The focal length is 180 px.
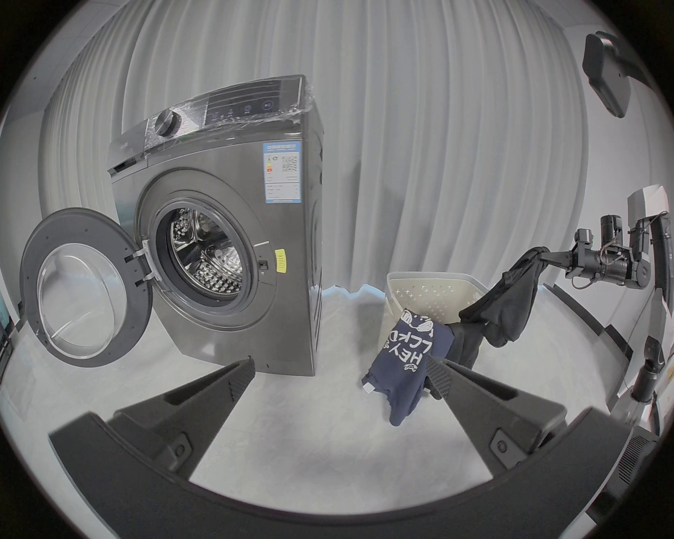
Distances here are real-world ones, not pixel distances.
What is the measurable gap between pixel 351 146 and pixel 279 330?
810 millimetres

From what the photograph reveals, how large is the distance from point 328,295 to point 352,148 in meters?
0.789

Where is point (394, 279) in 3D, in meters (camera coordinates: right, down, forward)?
(0.203, 0.038, 0.618)

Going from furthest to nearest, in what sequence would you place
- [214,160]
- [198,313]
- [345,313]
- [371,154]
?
1. [345,313]
2. [371,154]
3. [198,313]
4. [214,160]

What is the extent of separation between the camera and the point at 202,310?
46.1cm

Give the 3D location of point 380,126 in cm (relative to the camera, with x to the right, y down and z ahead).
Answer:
(20.2, -66.5, 70.2)

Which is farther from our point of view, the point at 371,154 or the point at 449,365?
the point at 371,154

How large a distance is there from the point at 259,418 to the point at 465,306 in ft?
2.766

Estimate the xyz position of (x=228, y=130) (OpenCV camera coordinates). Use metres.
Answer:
(-0.193, -0.247, 0.247)

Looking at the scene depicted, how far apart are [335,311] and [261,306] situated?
0.557 m

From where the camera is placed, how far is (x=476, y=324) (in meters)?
0.427

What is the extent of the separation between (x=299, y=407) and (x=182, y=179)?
0.713 metres

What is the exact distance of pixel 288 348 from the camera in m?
0.514

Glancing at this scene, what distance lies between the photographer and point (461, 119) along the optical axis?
0.622 meters

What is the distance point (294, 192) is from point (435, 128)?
834mm

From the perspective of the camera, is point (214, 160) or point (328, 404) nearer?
point (214, 160)

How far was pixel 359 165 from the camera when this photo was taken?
2.492 ft

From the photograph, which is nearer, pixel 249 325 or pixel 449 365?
pixel 449 365

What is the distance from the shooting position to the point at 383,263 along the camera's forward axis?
1017 mm

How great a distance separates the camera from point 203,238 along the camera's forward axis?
2.177 feet

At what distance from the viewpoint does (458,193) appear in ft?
2.687

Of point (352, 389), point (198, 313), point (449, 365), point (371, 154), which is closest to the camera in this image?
point (449, 365)

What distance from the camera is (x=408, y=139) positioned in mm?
681
